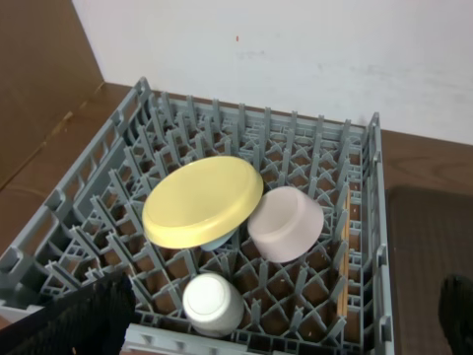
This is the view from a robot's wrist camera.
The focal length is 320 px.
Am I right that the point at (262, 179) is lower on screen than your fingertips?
No.

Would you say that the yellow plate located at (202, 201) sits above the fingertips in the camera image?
Yes.

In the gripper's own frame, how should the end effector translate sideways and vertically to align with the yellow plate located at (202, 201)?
Left 11 centimetres, then down 15 centimetres.

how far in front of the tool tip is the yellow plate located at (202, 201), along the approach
31 centimetres.

